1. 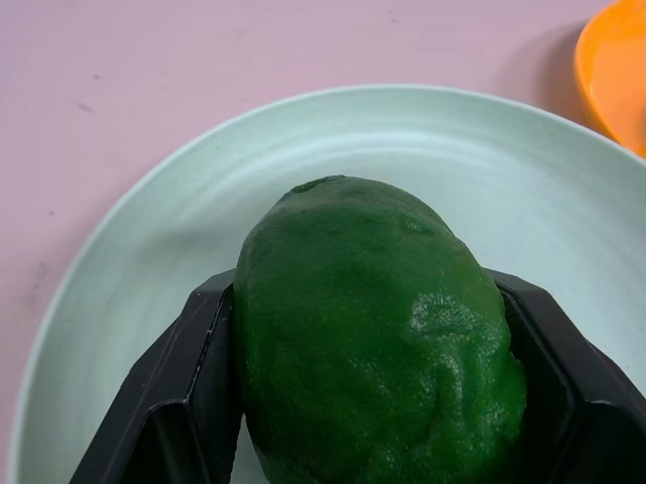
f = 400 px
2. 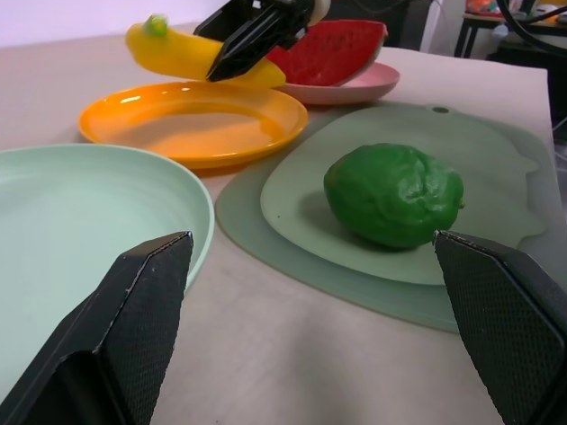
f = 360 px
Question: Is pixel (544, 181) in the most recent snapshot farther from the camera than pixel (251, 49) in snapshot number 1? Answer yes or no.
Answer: Yes.

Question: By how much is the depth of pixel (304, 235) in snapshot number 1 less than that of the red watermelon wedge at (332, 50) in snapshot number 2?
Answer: 333 mm.

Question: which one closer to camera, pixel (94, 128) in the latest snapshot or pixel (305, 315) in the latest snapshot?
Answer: Pixel (305, 315) in the latest snapshot.

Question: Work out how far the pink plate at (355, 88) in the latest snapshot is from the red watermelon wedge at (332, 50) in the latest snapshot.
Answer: About 73 mm.

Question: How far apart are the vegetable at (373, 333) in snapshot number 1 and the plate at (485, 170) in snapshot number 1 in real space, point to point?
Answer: About 116 mm.

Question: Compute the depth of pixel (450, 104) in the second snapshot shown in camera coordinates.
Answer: About 425 mm.

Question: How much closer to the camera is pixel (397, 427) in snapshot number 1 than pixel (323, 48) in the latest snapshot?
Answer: 354 mm.

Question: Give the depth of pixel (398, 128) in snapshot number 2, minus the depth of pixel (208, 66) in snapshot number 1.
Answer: 140 mm.

